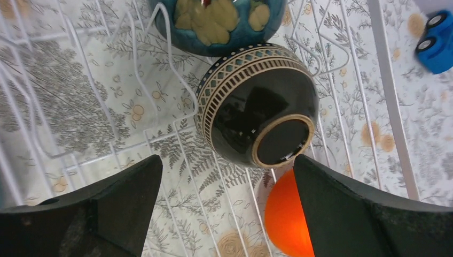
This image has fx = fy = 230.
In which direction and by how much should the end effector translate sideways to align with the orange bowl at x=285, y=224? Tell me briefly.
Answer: Roughly 5.7 centimeters right for the orange bowl at x=285, y=224.
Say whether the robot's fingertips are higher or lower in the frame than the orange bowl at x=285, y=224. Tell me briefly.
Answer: The robot's fingertips are higher in the frame.
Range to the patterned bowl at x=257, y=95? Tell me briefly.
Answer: Around 16.1 centimeters.
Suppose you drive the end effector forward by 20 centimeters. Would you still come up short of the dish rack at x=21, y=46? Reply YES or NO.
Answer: NO
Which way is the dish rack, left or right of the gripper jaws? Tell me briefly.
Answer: Left, as far as I can tell.
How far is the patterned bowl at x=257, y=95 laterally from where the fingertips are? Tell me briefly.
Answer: My estimate is 2.1 centimeters right.
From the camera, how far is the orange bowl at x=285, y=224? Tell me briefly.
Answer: That's 22.8 centimeters.
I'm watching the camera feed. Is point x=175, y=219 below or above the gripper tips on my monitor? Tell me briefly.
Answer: In the frame, point x=175, y=219 is below the gripper tips.
